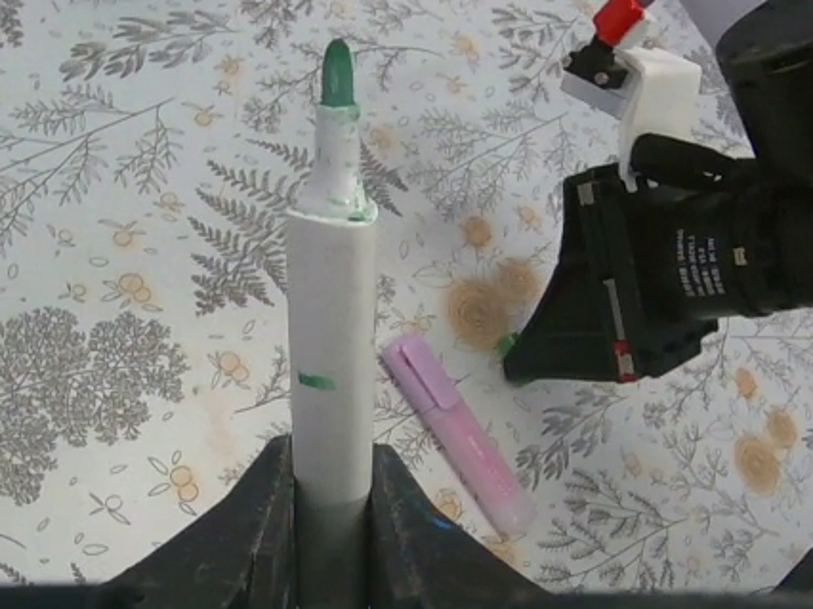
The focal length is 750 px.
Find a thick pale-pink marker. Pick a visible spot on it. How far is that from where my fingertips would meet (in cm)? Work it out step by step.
Where the fingertips would meet: pixel (333, 458), depth ≈ 14.9 cm
Thick pale-pink marker: pixel (413, 361), depth ≈ 38.6 cm
Forward = object depth - fingertip depth = 38.6 - 14.9 = 23.7 cm
Right of the fingertips ≈ 3.9 cm
Down from the fingertips ≈ -2.1 cm
Total distance = √(forward² + right² + down²) = √(23.7² + 3.9² + (-2.1)²) = 24.1 cm
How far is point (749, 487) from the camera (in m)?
0.476
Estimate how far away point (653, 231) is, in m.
0.326
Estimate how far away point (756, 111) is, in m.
0.256
